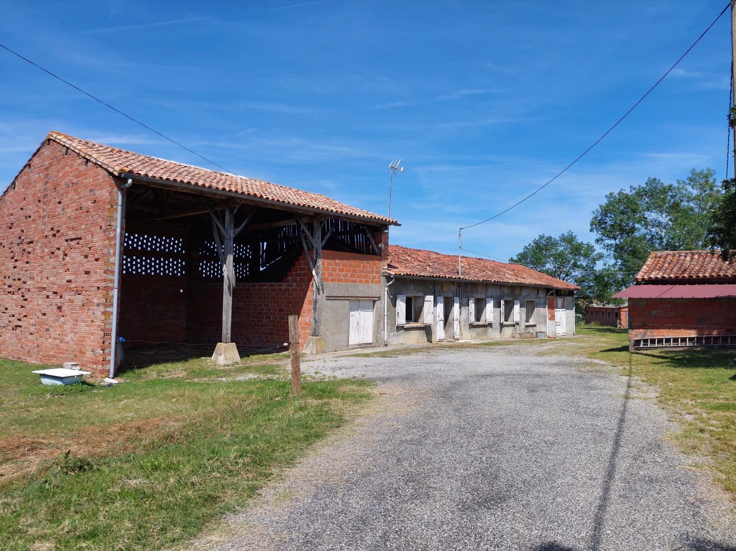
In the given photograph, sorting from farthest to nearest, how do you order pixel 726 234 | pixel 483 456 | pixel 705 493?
1. pixel 726 234
2. pixel 483 456
3. pixel 705 493

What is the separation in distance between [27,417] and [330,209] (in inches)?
365

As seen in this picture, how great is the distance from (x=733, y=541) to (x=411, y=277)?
15304 mm

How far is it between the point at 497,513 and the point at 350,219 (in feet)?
40.6

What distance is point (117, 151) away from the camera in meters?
12.4

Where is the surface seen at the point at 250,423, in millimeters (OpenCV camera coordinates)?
(-1485, 1876, 6321)

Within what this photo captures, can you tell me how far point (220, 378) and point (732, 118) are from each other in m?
12.5

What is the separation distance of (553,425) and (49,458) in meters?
5.68

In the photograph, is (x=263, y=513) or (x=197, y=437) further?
(x=197, y=437)

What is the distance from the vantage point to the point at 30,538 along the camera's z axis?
3.25m

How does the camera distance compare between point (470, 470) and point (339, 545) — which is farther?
point (470, 470)

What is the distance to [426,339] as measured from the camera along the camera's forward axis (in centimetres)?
1958

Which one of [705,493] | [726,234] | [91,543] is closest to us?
[91,543]

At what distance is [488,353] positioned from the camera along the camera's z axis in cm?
1569

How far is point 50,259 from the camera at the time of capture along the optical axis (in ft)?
39.1

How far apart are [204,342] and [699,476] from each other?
1615 centimetres

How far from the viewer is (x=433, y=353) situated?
15.7 metres

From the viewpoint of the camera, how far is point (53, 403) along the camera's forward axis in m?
7.95

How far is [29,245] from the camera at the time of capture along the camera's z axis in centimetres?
1278

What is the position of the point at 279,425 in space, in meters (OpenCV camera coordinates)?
(-1.09, 1.85, 6.12)

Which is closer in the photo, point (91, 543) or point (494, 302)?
point (91, 543)

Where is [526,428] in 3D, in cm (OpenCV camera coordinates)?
(194, 188, 609)

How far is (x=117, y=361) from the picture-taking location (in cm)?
1065
